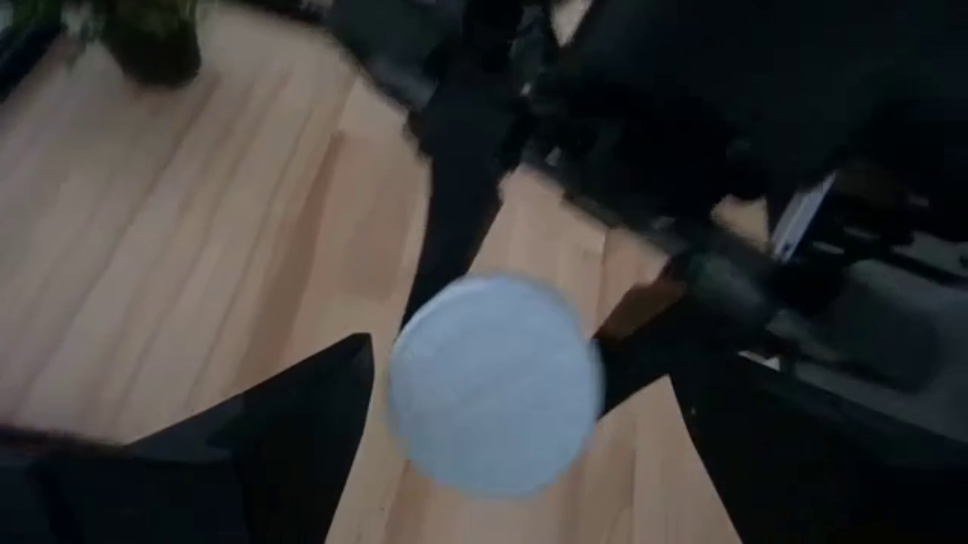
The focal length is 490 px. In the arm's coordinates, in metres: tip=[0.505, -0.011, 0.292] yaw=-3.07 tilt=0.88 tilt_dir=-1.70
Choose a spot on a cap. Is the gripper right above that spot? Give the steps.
Cap: at (492, 384)
Going straight down, the gripper lands at: (532, 361)
Offset right in the picture ~ -0.012 m
Offset up in the picture ~ -0.008 m
Picture right, in the arm's axes = (cos(yaw), sin(yaw)) = (cos(-3.07), sin(-3.07)) = (-0.997, -0.072)
Picture up, in the arm's axes = (-sin(yaw), cos(yaw)) = (0.072, -0.997)
Move = offset right * picture right + offset up * picture up = -0.012 * (-0.997, -0.072) + (-0.008) * (0.072, -0.997) = (0.011, 0.009) m
Goal = tip + move = (0.505, -0.011) + (0.011, 0.009) = (0.516, -0.002) m
Distance to move = sqrt(0.011**2 + 0.009**2) = 0.014 m
Lined up (within 0.02 m)? 0.014 < 0.02, so yes
